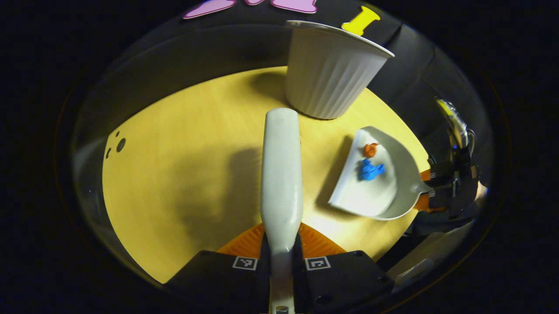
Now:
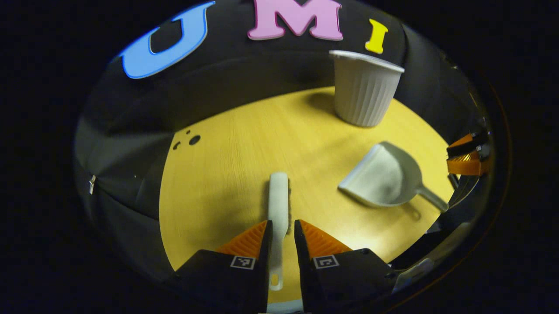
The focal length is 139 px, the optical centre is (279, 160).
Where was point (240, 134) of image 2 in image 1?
[165, 142]
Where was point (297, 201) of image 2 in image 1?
hidden
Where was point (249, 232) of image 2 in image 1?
on the gripper
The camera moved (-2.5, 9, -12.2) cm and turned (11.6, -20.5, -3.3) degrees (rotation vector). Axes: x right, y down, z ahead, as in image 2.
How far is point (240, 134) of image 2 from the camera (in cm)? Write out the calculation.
Same point in image 1: (165, 142)
Lens distortion: too large to triangulate
Estimated depth ≈ 41.6 cm
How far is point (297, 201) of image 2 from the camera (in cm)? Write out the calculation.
Same point in image 1: hidden, so can't triangulate
Estimated depth ≈ 26.2 cm
